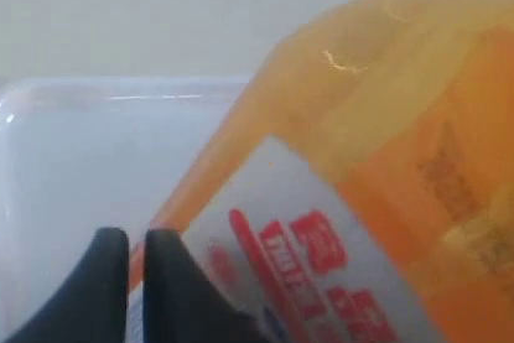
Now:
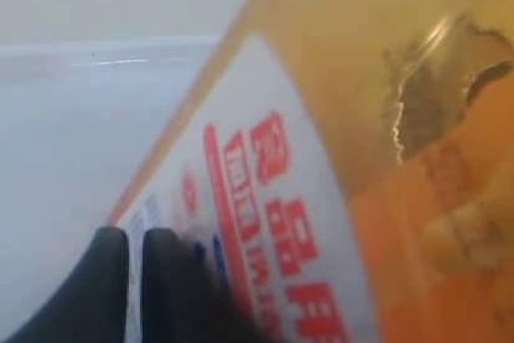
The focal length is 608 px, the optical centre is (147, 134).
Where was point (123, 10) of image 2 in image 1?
[187, 49]
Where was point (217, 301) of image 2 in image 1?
on the gripper
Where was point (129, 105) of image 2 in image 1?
[190, 138]
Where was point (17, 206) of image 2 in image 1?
[86, 223]
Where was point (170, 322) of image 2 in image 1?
on the gripper
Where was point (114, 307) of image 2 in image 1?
on the gripper
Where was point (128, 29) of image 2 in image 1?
[191, 67]
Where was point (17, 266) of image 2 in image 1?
hidden
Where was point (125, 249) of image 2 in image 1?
on the gripper
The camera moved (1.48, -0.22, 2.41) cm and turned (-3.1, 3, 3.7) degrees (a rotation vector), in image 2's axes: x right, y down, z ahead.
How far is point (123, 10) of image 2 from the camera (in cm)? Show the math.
In image 1: (187, 49)
Lens distortion: small
Without the rotation = (187, 49) rotated by (3.1, -3, -3.7) degrees = (149, 14)
Parallax in x = 149 - 123 = 26 px
Pixels from centre = 149 - 147 = 2 px
Depth = (focal length * move right - pixels from centre * move ahead) / parallax = (608 * 1.48 - 2 * 2.41) / 26 = (899.84 - 4.82) / 26 = 895.02 / 26 = 34.4 cm
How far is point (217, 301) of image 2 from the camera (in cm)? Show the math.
In image 1: it moves with the camera, so can't triangulate
Estimated depth: about 8.8 cm
